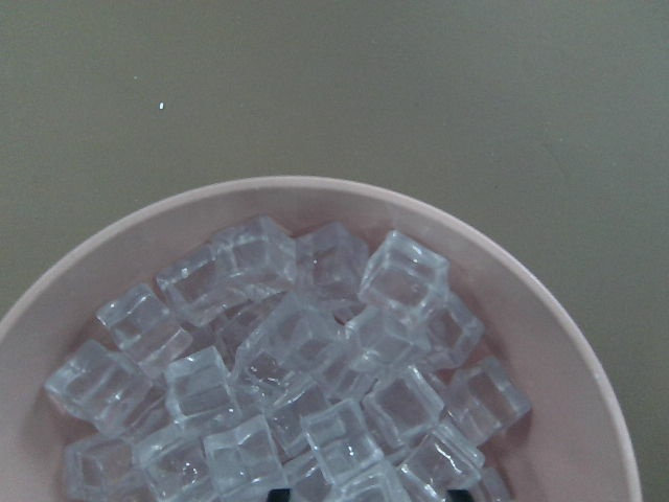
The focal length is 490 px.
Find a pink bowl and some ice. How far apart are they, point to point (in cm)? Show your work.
Pink bowl: pixel (568, 452), depth ≈ 16.4 cm
Ice: pixel (405, 279), depth ≈ 16.8 cm
Difference in the image plane ≈ 8.0 cm
Depth difference = 16.8 - 16.4 = 0.4 cm
Straight-line distance = √(difference in the image plane² + depth difference²) = √(8.0² + 0.4²) = 8.0 cm
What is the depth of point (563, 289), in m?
0.24
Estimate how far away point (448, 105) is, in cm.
24.7
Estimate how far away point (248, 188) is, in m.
0.14
